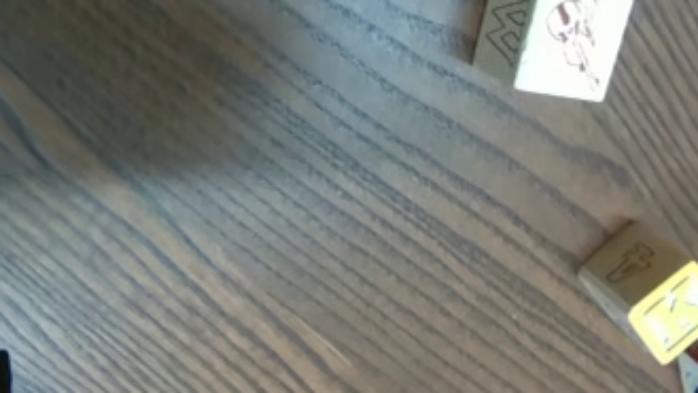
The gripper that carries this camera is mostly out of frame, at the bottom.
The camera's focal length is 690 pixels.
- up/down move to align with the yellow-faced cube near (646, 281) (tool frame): down by 2.7 in
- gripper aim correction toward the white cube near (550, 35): right by 2.4 in, up by 0.7 in
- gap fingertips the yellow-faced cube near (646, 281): 6.8 in
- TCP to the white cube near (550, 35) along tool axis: 4.3 in
